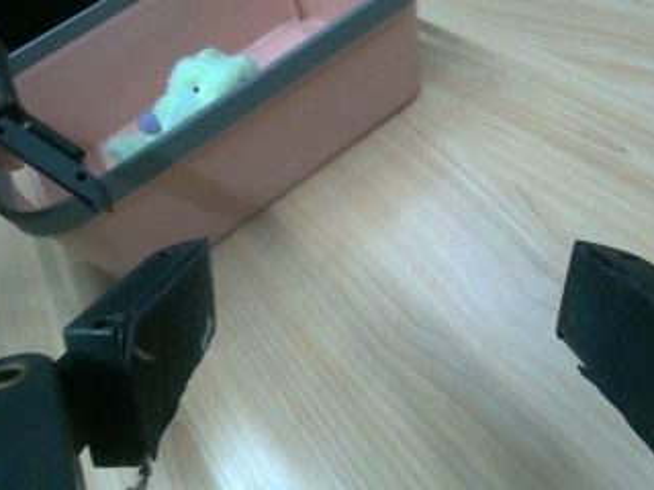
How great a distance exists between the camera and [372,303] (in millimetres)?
235

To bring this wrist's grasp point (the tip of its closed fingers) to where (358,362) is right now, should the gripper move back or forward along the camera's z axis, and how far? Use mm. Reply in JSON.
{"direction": "forward", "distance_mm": 108}

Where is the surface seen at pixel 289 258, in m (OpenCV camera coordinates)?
(-0.022, 0.008, 0.266)

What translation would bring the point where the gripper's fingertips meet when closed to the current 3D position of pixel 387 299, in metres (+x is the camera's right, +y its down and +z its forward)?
(0.019, 0.022, 0.122)

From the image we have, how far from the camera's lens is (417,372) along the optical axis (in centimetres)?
20.9

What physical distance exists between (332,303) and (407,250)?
0.168 ft

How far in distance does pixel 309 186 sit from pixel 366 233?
0.189 ft

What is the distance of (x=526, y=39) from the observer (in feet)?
1.032

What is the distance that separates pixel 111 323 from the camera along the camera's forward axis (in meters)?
0.064

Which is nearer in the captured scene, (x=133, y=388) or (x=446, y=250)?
(x=133, y=388)

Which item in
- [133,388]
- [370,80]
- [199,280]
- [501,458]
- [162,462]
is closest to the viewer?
[133,388]

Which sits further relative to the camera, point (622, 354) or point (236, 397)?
point (236, 397)

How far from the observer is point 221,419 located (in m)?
0.224

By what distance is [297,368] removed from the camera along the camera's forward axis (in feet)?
0.746

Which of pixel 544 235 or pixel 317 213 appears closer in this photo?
pixel 544 235

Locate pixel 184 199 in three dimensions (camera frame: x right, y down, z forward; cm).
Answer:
(-7.7, -2.5, 24.6)

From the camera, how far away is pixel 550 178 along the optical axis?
0.808 feet

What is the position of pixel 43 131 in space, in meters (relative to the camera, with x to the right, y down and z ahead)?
(-0.097, -0.039, 0.155)

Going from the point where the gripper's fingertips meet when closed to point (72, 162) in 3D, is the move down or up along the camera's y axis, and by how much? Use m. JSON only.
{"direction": "up", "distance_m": 0.034}

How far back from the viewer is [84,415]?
67 millimetres

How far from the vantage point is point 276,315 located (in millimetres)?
247

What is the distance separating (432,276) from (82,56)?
0.999 feet

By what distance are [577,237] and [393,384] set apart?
12.1 cm

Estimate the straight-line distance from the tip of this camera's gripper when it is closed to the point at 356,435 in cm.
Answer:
12.1

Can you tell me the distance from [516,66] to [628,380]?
11.14 inches

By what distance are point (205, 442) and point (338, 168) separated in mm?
179

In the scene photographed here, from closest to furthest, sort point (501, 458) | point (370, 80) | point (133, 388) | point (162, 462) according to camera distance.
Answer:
point (133, 388)
point (501, 458)
point (162, 462)
point (370, 80)
